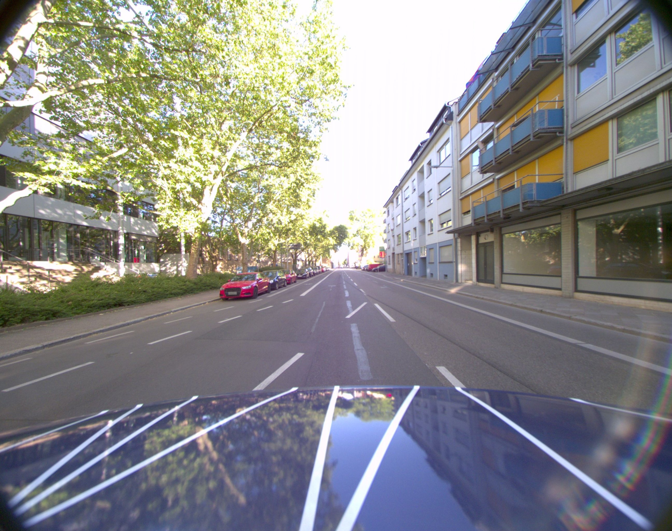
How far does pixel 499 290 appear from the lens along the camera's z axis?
12881 millimetres

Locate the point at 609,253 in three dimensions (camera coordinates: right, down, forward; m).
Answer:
(14.64, -0.78, 12.71)

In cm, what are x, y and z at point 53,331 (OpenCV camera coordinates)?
(-809, 181, 671)

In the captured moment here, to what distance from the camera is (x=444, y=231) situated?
19.5 meters

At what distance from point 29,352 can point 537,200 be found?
615 inches

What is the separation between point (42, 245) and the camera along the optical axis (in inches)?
678

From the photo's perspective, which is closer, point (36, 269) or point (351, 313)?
point (351, 313)

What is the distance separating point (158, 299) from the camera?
1121 centimetres

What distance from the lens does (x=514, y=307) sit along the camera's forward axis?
8816 mm

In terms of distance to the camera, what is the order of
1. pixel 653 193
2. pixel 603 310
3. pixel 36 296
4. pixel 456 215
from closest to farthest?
pixel 653 193 < pixel 603 310 < pixel 36 296 < pixel 456 215

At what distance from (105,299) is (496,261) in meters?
18.2

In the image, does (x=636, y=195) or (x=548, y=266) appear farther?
(x=548, y=266)

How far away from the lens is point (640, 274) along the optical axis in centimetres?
1269

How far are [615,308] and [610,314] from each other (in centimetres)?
112

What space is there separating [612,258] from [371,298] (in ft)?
43.7

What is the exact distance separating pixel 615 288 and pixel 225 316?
1310 centimetres

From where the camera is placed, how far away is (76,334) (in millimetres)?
6517

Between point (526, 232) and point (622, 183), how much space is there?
15.9 ft

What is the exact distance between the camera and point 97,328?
7.01m

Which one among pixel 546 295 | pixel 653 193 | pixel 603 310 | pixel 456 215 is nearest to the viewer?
pixel 653 193

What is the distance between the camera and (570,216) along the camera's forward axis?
29.1 feet

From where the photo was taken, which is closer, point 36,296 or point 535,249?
point 36,296

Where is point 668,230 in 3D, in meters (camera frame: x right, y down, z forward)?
(20.18, -2.28, 14.39)
